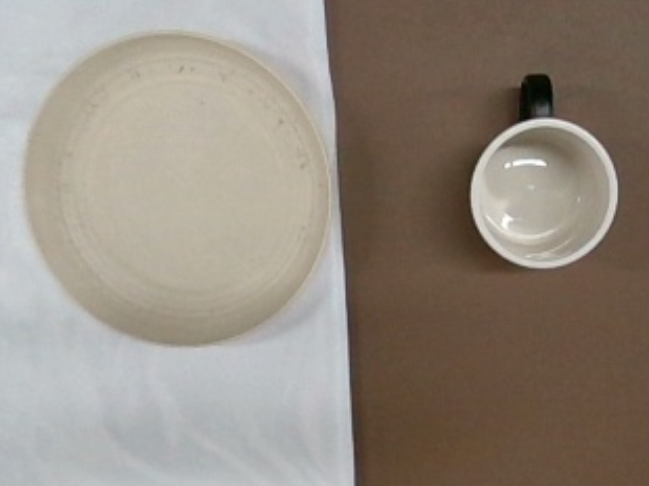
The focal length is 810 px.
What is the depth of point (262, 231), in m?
0.599
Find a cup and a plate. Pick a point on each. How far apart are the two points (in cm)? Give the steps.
Cup: pixel (545, 179), depth ≈ 58.4 cm
Plate: pixel (176, 166), depth ≈ 59.1 cm
Difference across the image ≈ 26.8 cm
Depth difference = 59.1 − 58.4 = 0.7 cm
Distance = √(difference across the image² + depth difference²) = √(26.8² + 0.7²) = 26.8 cm
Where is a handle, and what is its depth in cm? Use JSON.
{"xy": [534, 89], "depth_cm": 55.2}
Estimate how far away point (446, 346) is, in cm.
62.4
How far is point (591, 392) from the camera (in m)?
0.627
